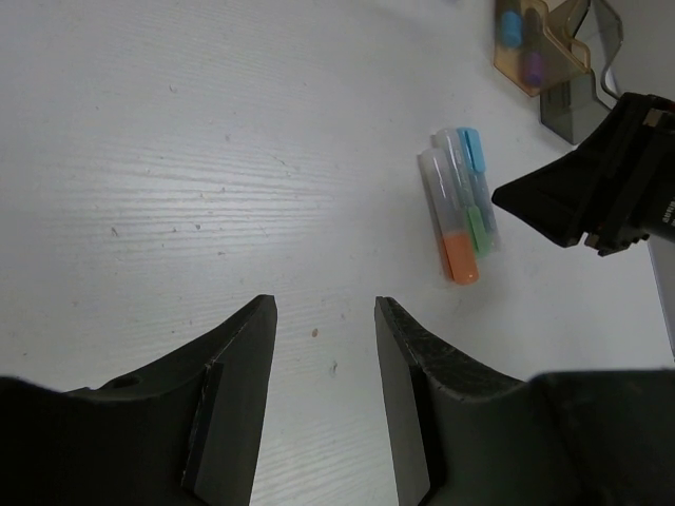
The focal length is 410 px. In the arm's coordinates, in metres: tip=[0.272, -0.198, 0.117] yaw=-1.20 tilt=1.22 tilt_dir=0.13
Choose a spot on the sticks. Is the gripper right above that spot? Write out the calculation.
Sticks: pixel (461, 206)
Where the gripper would land: (227, 327)
Offset right in the image: about 0.190 m
Offset up in the image: about 0.110 m
Image right, in the arm's axes = (cos(yaw), sin(yaw)) = (cos(-1.20), sin(-1.20)) = (0.362, -0.932)
Image up, in the arm's axes = (-sin(yaw), cos(yaw)) = (0.932, 0.362)
Move = offset right * image right + offset up * image up = 0.190 * (0.362, -0.932) + 0.110 * (0.932, 0.362) = (0.171, -0.137) m
Goal = tip + move = (0.272, -0.198) + (0.171, -0.137) = (0.443, -0.335) m
Length of the move = sqrt(0.171^2 + (-0.137)^2) = 0.219 m
Lined up (within 0.02 m)? 0.219 >= 0.02, so no
